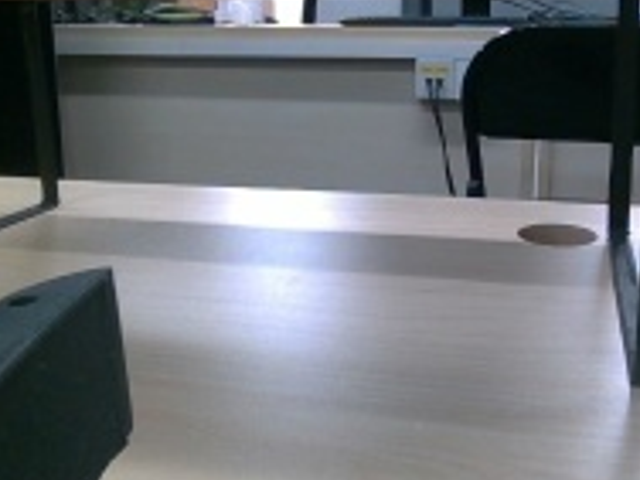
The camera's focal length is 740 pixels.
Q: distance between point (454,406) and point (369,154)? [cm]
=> distance from point (454,406) to point (369,154) is roughly 129.4 centimetres
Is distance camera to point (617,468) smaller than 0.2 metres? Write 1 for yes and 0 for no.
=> 1
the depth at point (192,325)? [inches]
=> The estimated depth of point (192,325) from the camera is 6.8 inches.
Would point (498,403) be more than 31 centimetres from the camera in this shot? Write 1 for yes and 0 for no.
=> 0
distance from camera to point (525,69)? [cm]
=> In this image, the depth of point (525,69) is roughly 63.9 centimetres.
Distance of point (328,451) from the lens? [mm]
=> Point (328,451) lies at roughly 118 millimetres from the camera.
